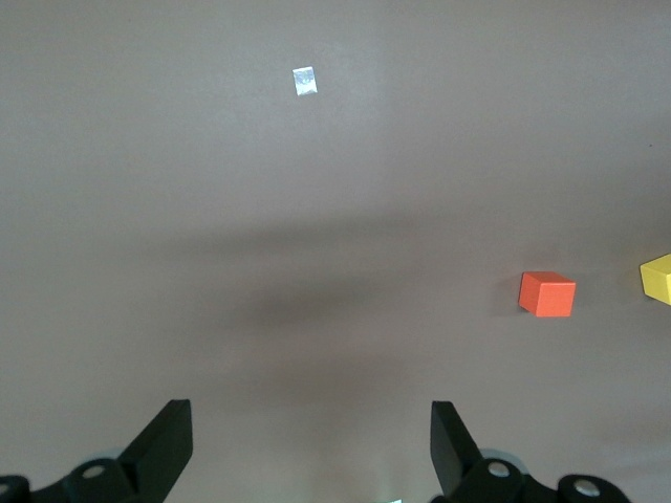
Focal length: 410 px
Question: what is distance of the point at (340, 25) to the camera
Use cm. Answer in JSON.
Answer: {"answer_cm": 47.1}

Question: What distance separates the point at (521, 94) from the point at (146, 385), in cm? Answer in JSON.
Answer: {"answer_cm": 63.5}

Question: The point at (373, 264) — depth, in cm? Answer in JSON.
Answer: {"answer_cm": 55.1}

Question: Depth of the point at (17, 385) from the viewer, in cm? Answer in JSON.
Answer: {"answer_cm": 54.8}

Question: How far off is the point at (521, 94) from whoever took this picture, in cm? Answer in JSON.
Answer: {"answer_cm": 51.1}

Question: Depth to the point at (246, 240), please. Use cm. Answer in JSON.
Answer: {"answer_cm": 52.6}

